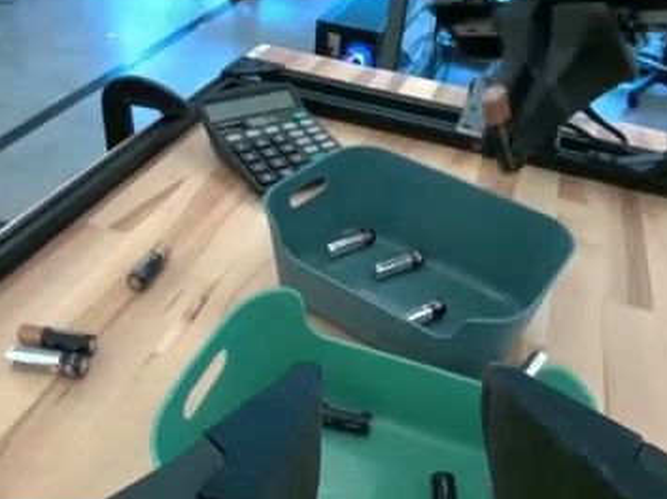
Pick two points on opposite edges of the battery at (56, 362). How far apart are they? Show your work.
True span ≈ 5.2 cm
Edges: (6, 356), (88, 367)
Span in the image = √((88 − 6)² + (367 − 356)²) = 83 px
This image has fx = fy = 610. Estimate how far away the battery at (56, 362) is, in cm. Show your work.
Depth = focal length × true span ÷ span in the image = 610 × 5.2 ÷ 83 = 38.2 cm
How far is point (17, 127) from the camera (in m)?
2.425
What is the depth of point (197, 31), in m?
3.446
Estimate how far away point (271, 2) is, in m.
4.009
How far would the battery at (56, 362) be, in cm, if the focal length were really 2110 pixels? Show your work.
Depth = focal length × true span ÷ span in the image = 2110 × 5.2 ÷ 83 = 132.2 cm
